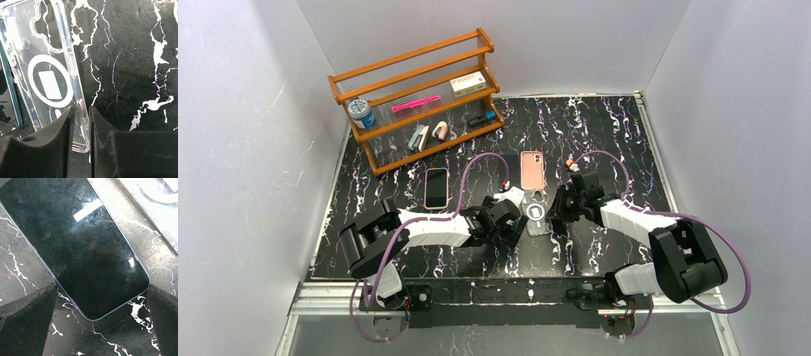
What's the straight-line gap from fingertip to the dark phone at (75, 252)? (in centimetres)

3.9

